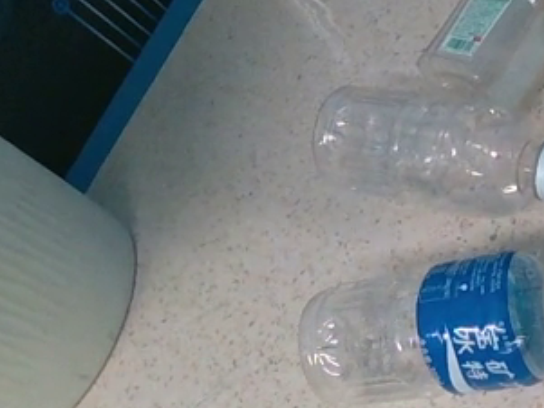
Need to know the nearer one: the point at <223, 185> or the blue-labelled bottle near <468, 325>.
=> The blue-labelled bottle near <468, 325> is the nearer one.
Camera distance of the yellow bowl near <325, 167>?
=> I'd need a view that shows the yellow bowl, and this one doesn't.
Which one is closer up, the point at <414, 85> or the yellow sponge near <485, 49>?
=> I can't tell, because I don't see any yellow sponge.
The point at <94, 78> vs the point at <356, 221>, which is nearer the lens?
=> It looks like the point at <356, 221> is nearer.
